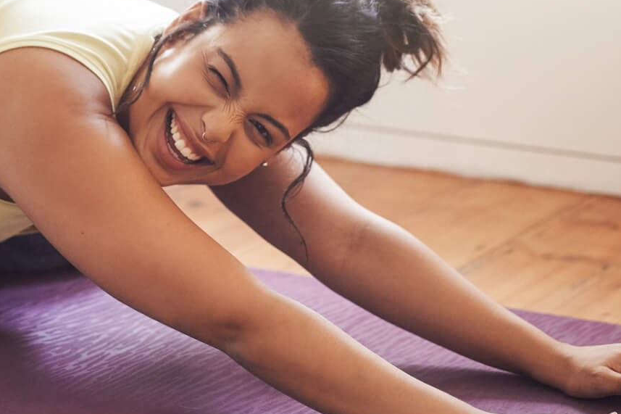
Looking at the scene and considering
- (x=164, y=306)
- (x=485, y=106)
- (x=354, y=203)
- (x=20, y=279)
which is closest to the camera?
(x=164, y=306)

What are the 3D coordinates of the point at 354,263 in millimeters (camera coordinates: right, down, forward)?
(41, 52, 1484)

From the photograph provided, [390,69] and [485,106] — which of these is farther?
[485,106]

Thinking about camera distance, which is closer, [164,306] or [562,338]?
[164,306]

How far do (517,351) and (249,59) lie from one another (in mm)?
395

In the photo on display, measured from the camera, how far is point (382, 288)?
148 cm

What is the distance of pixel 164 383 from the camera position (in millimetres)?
1463

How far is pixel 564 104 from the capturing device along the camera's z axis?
2181mm

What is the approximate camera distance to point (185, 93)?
4.23ft

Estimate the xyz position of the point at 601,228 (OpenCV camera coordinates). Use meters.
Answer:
(0.37, 0.03, 2.05)

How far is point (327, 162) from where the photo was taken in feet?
7.72

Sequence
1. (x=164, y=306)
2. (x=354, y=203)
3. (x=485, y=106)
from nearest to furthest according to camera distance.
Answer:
(x=164, y=306), (x=354, y=203), (x=485, y=106)

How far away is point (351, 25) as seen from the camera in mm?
1268

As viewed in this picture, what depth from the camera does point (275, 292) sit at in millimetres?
1287

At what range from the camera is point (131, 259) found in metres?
1.25

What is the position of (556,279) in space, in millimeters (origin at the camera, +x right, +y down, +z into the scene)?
(280, 82, 1840)

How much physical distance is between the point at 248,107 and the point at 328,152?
1131 millimetres

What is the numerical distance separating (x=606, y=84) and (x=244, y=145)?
98 cm

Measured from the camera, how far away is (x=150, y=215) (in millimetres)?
1251

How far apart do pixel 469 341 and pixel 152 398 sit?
293 millimetres

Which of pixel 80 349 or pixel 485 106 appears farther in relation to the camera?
pixel 485 106

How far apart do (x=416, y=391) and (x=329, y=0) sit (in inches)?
12.6

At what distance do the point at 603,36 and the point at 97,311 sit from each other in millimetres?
841
